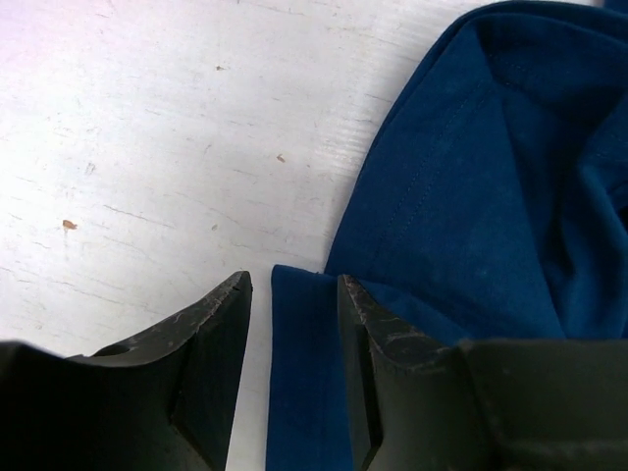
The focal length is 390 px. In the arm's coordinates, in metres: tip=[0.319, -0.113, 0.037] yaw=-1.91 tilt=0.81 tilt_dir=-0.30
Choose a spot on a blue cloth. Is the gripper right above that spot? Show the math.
Blue cloth: at (483, 230)
Going straight down, the gripper lands at: (296, 273)
Error right in the picture ≈ 0.077 m
Error up in the picture ≈ 0.020 m
Picture right, in the arm's axes = (cos(yaw), sin(yaw)) = (cos(-1.91), sin(-1.91)) = (-0.333, -0.943)
Picture up, in the arm's axes = (-sin(yaw), cos(yaw)) = (0.943, -0.333)
Move = error right · picture right + error up · picture up = 0.077 · (-0.333, -0.943) + 0.020 · (0.943, -0.333) = (-0.007, -0.079) m
Target = tip + move = (0.319, -0.113) + (-0.007, -0.079) = (0.312, -0.192) m
Distance to move = √((-0.007)² + (-0.079)²) = 0.079 m
Lined up (within 0.02 m)? 0.079 ≥ 0.02, so no
